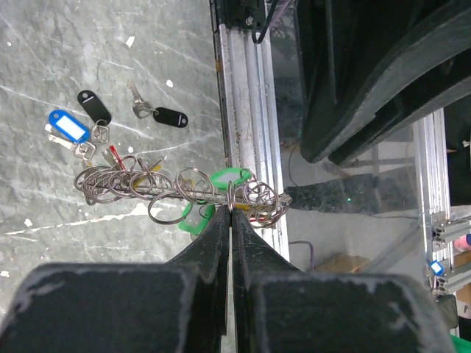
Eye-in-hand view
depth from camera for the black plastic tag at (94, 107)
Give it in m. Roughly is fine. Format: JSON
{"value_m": 0.35}
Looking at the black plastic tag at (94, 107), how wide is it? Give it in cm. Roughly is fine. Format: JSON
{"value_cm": 2}
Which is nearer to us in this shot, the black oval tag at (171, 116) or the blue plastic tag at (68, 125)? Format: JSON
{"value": "blue plastic tag"}
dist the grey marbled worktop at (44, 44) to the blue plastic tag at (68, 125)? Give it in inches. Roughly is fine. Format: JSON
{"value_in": 4}
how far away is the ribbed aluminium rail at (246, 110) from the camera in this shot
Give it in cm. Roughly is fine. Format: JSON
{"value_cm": 45}
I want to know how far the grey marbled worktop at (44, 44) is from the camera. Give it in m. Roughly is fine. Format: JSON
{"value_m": 0.33}
